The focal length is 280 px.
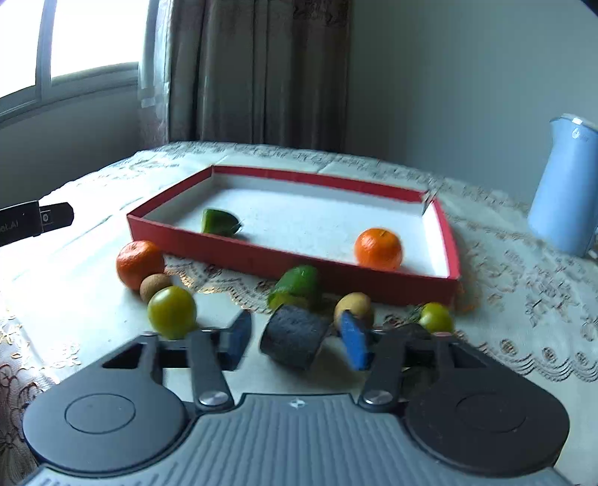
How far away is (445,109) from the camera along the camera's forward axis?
0.887 metres

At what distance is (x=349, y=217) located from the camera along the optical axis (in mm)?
330

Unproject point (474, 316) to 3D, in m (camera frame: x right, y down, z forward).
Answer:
(0.151, 0.057, 0.198)

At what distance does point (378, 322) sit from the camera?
195 millimetres

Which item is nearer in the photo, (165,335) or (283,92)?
(165,335)

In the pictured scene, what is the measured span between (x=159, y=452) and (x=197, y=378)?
1.11 inches

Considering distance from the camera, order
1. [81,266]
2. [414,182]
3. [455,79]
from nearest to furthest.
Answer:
[81,266] < [414,182] < [455,79]

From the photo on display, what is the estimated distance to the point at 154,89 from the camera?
2.240 feet

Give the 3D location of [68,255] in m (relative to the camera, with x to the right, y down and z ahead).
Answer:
(-0.254, 0.007, 0.237)

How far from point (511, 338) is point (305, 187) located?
30.4 cm

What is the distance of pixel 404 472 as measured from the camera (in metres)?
0.034

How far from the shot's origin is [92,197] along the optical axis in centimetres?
37.2

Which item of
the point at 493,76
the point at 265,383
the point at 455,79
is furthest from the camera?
the point at 455,79

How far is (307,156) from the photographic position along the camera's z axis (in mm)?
585

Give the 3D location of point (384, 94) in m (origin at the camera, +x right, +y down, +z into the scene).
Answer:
(0.386, -0.675, 1.044)

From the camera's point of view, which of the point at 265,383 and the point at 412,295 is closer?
the point at 265,383

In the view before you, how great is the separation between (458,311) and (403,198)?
0.184 meters

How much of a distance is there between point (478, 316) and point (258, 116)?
92.6 cm

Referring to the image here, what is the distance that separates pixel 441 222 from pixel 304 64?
1.054 m

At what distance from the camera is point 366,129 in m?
1.173

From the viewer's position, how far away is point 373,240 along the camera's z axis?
0.229 m

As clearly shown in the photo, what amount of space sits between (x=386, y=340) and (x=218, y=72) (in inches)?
34.86

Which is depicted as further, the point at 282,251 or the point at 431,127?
the point at 431,127
